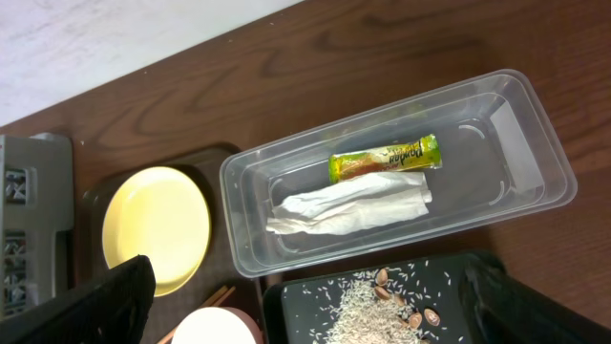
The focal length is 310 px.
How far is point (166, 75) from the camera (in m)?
0.52
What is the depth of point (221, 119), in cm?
47.4
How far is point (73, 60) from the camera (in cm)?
47.8
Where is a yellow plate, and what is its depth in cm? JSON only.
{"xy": [158, 218], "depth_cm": 47.2}
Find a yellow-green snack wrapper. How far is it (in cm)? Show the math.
Pixel: (412, 156)
Edge pixels: (329, 166), (438, 150)
Apparent size = sqrt((438 - 329)^2 + (166 - 150)^2) = 110 px
Real size: about 12.9 cm
Distance = focal length * real size / apparent size = 310 * 12.9 / 110 = 36.4 cm
